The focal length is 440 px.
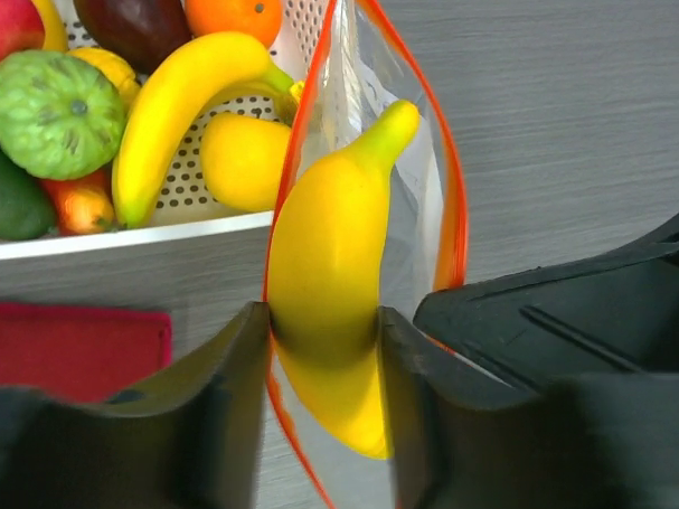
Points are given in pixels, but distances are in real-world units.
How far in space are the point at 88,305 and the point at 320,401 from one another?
28.2cm

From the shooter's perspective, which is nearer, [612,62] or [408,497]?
[408,497]

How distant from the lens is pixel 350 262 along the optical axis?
0.13m

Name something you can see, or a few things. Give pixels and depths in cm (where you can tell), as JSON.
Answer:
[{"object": "white basket", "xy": [142, 229]}, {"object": "yellow banana", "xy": [327, 246], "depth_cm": 13.1}, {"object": "orange-red zipper", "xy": [455, 218]}, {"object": "orange", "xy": [232, 9], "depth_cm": 32.4}]

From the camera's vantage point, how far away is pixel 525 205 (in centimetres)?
44.1

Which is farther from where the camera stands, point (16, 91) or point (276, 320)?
point (16, 91)

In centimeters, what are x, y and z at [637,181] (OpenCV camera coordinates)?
(31.9, -7.8, 47.1)

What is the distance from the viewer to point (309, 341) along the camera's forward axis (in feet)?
0.46

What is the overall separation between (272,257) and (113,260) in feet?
0.89

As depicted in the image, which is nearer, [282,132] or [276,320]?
[276,320]

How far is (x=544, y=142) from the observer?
1.482 ft

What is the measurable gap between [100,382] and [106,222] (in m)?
0.12

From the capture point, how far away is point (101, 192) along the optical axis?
0.29 meters

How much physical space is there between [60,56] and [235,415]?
260 mm

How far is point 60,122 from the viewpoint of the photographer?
0.25 m

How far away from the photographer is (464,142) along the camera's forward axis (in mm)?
433

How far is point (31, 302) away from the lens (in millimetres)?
342

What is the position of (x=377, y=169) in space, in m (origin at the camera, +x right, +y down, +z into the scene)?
(0.012, -0.027, 0.139)
